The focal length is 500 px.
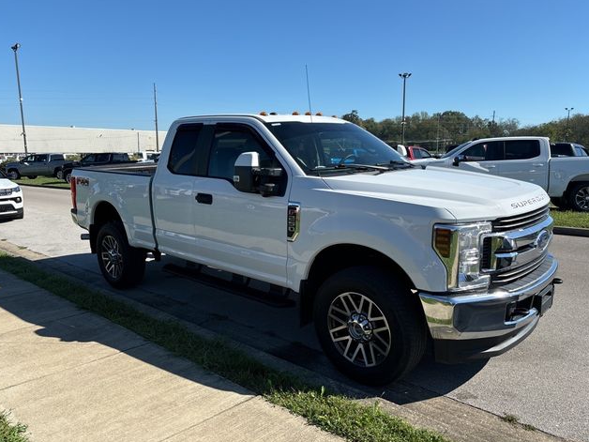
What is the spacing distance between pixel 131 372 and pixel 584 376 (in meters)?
3.51

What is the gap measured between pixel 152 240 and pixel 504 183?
3738mm

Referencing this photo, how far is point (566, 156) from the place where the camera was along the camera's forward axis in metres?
13.1

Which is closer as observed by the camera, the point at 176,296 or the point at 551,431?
the point at 551,431

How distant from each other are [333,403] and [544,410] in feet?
4.72

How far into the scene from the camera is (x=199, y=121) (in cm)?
526

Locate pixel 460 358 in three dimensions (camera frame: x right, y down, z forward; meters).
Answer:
(1.11, 0.92, 3.35)

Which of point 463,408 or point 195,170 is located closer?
point 463,408

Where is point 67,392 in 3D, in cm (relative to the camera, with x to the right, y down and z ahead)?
(-164, 124, 361)

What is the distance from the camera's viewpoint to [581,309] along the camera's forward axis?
17.6 ft

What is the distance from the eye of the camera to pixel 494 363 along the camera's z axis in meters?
4.17

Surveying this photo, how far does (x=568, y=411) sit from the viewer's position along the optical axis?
338 centimetres

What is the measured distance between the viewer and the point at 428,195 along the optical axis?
11.5ft

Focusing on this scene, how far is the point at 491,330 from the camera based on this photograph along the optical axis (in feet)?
10.7

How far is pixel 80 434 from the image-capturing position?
309 centimetres

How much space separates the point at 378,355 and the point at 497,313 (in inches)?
35.7

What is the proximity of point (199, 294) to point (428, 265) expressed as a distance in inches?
149

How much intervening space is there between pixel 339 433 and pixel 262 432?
47 cm

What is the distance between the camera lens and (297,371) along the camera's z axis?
3.86 metres

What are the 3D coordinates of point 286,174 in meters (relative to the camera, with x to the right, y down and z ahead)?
(-0.07, -0.39, 4.14)

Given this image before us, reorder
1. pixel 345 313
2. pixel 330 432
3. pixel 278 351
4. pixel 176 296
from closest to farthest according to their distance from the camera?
pixel 330 432 → pixel 345 313 → pixel 278 351 → pixel 176 296

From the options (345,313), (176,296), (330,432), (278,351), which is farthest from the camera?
(176,296)

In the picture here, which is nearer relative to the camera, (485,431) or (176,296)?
(485,431)
